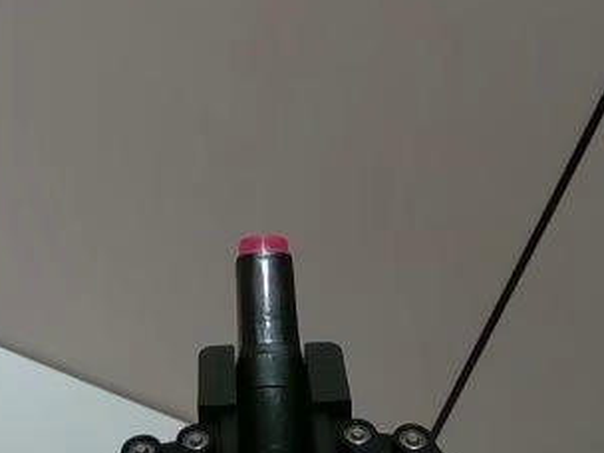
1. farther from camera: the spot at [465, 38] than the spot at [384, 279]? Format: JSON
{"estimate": false}
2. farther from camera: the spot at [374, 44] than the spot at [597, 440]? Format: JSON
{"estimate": false}
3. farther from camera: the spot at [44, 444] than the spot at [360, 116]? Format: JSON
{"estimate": true}
